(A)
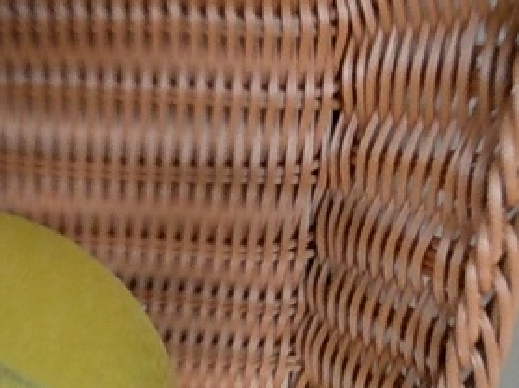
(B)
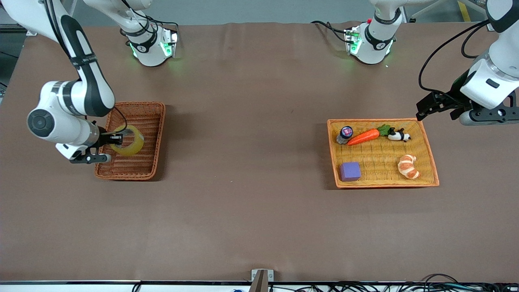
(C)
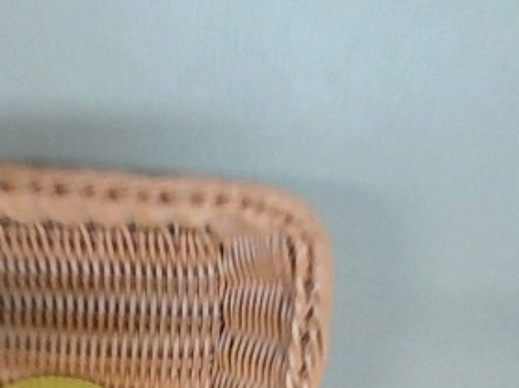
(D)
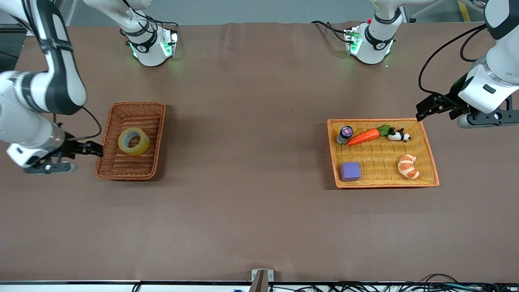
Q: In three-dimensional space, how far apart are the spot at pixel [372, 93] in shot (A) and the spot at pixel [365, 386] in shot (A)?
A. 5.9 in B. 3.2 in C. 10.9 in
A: B
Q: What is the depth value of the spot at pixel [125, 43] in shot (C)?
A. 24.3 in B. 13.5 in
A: B
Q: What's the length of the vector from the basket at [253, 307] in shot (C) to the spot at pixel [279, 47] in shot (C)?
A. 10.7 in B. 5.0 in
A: B
